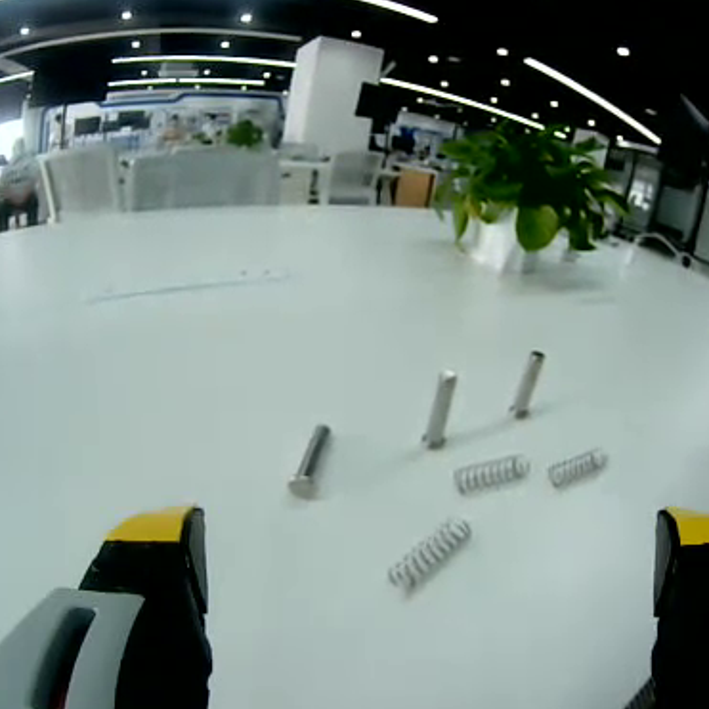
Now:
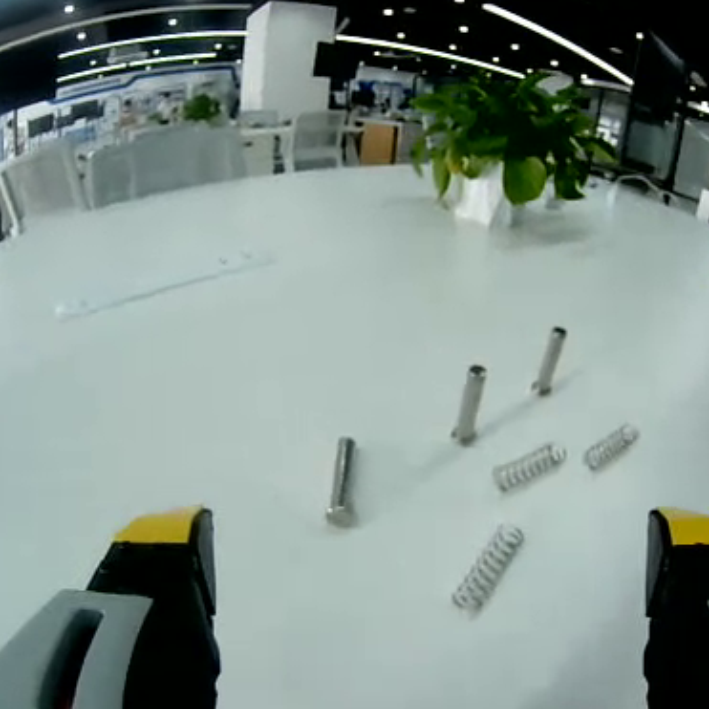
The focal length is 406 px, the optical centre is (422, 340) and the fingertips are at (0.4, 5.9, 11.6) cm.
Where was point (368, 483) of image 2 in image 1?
[335, 466]
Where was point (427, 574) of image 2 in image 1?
[369, 553]
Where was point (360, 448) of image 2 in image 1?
[334, 436]
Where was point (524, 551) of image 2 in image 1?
[470, 545]
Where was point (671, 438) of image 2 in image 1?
[645, 468]
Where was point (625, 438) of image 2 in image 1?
[594, 462]
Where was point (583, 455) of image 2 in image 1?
[547, 471]
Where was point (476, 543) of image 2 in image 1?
[422, 530]
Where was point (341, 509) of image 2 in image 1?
[304, 479]
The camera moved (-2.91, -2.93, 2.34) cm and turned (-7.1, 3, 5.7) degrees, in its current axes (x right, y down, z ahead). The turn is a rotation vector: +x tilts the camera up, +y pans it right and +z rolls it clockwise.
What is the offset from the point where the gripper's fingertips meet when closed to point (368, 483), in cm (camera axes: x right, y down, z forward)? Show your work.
Same point in image 1: (335, 466)
Lens distortion: small
Without the rotation = (335, 466) rotated by (7.1, -3, -5.7) degrees = (326, 423)
Shift in y = 423 - 483 = -60 px
Pixels from centre = 423 - 340 = 83 px
Depth = (focal length * move down - pixels from centre * move ahead) / shift = (406 * (-2.93) - 83 * 2.34) / (-60) = (-1189.58 - 194.22) / (-60) = -1383.8 / (-60) = 23.1 cm
Right of the camera: about -3.2 cm
Down from the camera: about 8.6 cm
From the fingertips = (right, down, depth) - fingertips = (-3.2, 8.6, 23.1) - (0.4, 5.9, 11.6) = (-3.6, 2.7, 11.5) cm
Would closing now pinch that exact spot? no
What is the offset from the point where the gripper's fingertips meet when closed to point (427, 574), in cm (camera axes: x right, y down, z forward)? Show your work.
Same point in image 1: (369, 553)
Lens distortion: too large to triangulate
Estimated depth: about 18.1 cm
Right of the camera: about 0.3 cm
Down from the camera: about 11.9 cm
From the fingertips = (right, down, depth) - fingertips = (0.3, 11.9, 18.1) - (0.4, 5.9, 11.6) = (-0.1, 6.0, 6.5) cm
Would closing now pinch that exact spot? no
